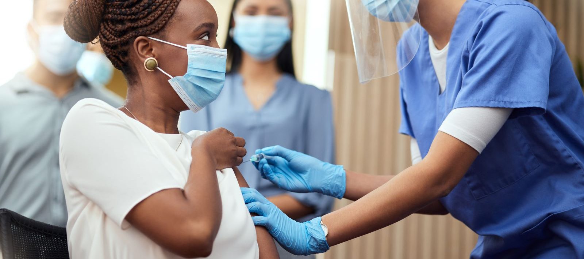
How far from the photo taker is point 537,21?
1.19 m

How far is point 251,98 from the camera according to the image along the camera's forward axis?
7.40 ft

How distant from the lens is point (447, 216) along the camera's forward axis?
11.1ft

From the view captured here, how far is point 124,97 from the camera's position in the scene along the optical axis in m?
3.41

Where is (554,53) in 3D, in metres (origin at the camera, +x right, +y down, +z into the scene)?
(0.65, -0.19, 1.24)

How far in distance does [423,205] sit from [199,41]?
25.6 inches

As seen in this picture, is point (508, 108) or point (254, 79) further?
point (254, 79)

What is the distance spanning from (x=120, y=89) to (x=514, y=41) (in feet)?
9.06

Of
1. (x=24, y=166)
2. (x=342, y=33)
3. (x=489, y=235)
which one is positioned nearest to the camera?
(x=489, y=235)

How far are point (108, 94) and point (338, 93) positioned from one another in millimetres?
1458

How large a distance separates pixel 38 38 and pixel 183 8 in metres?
1.53

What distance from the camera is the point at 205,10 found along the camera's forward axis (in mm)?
1126

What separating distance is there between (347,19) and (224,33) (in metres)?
0.82

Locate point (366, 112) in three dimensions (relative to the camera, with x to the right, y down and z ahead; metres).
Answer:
(0.49, -0.11, 3.31)

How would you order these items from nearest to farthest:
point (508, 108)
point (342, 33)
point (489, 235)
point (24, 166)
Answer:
point (508, 108) < point (489, 235) < point (24, 166) < point (342, 33)

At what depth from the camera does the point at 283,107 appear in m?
2.22

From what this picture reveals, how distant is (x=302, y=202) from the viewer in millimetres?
2004

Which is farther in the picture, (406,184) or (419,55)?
(419,55)

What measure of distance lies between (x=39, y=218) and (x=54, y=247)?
1145 mm

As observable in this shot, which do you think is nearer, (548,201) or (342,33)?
(548,201)

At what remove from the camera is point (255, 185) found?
6.66 ft

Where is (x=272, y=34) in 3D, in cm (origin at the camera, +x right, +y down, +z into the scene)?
(-9, -44, 235)

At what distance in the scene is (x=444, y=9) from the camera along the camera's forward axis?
140 cm
